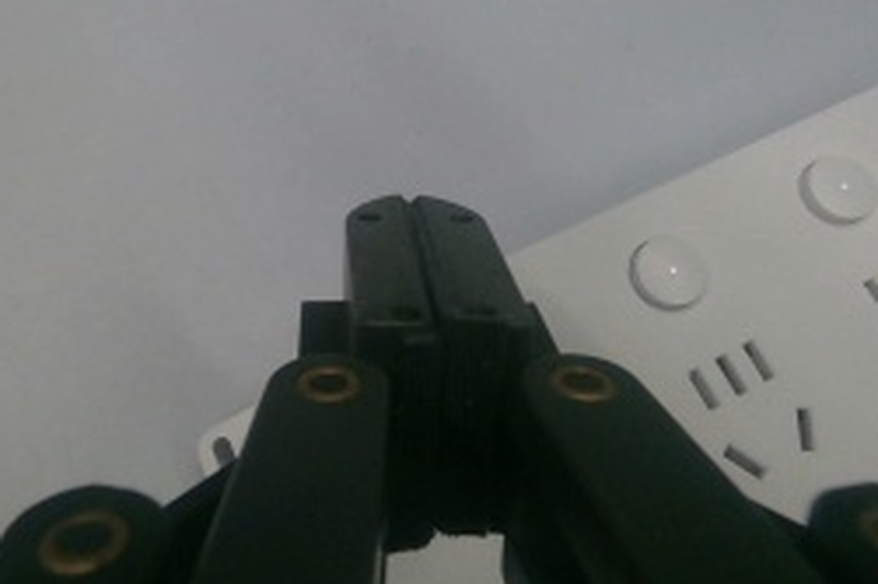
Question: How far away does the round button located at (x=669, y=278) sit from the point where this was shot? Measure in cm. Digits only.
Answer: 14.9

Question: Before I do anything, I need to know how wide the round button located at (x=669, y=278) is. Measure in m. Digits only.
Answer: 0.014

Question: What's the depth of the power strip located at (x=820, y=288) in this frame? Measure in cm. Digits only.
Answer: 14.9

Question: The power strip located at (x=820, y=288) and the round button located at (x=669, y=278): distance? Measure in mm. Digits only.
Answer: 30

